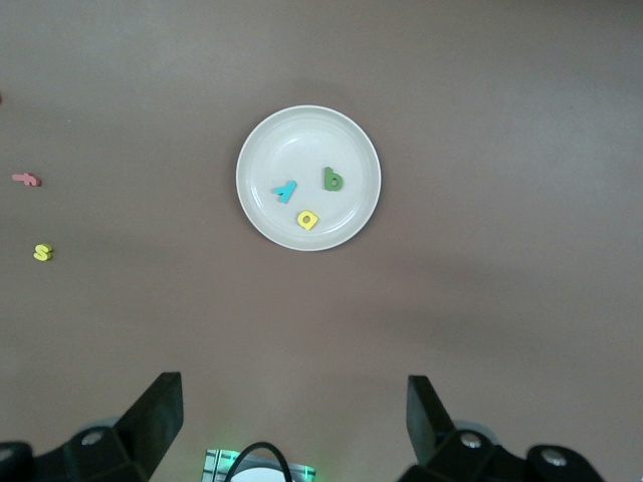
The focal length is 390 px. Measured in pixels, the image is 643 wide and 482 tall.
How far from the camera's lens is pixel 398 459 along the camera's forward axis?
0.690 m

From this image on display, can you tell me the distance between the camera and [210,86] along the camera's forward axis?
0.527 meters

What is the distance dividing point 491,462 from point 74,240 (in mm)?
645

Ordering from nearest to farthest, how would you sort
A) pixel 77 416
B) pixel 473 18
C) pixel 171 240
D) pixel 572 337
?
pixel 473 18, pixel 171 240, pixel 572 337, pixel 77 416

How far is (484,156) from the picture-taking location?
0.551m

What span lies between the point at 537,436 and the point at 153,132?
798mm

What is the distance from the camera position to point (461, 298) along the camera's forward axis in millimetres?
607

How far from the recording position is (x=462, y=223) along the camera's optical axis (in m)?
0.576

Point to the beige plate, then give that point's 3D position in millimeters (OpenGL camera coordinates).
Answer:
[292, 141], at (-43, 141, -539)

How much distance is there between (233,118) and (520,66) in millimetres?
397

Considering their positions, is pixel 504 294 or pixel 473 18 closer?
pixel 473 18

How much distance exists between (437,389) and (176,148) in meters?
0.561

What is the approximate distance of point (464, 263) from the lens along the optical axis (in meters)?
0.592

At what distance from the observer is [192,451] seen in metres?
0.687

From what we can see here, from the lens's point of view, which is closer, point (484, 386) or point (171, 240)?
point (171, 240)

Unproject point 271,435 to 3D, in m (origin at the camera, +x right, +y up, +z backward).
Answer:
(-0.092, -0.338, -0.677)

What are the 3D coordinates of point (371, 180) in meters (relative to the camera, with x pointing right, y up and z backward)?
(0.066, 0.087, -0.541)

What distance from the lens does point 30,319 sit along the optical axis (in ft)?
2.032
